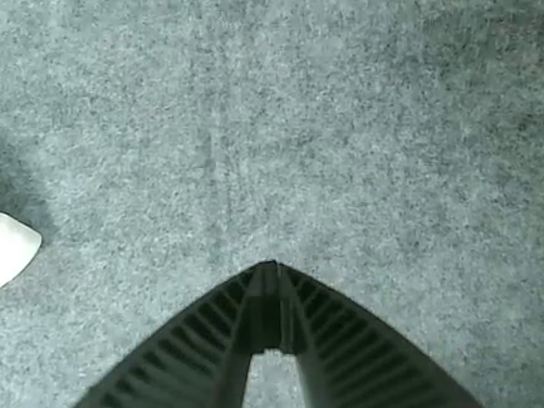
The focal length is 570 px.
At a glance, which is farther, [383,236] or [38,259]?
[38,259]

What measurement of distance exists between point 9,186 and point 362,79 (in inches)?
6.50

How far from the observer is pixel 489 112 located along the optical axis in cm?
22.9

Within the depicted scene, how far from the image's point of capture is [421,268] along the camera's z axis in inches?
9.56

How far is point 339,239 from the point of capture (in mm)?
246

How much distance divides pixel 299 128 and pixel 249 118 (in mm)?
22

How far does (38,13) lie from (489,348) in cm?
24.3

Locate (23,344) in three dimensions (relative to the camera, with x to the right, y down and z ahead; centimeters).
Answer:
(-11.5, 6.5, 27.7)

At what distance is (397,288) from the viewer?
24.6 centimetres

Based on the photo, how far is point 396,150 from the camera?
0.24 m

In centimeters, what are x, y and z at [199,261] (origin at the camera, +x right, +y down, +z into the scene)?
(-3.2, 2.6, 25.7)

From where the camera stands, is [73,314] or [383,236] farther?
[73,314]

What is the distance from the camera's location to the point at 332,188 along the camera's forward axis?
243 millimetres

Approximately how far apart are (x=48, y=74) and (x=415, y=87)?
159 millimetres

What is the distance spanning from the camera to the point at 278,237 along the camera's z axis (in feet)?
0.82

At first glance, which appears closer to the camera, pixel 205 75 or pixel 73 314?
pixel 205 75

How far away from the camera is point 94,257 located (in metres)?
0.27

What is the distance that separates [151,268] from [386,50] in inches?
5.54

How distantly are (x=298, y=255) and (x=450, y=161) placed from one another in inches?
3.03

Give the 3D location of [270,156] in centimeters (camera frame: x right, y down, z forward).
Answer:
(-0.1, -2.1, 24.5)

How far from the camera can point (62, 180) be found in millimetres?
261
